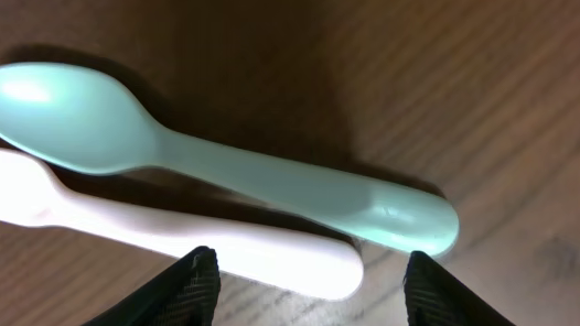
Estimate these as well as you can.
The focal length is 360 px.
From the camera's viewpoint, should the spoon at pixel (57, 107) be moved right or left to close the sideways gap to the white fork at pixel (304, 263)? right
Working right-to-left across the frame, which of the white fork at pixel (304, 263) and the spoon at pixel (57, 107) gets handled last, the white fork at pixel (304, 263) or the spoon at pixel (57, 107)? the spoon
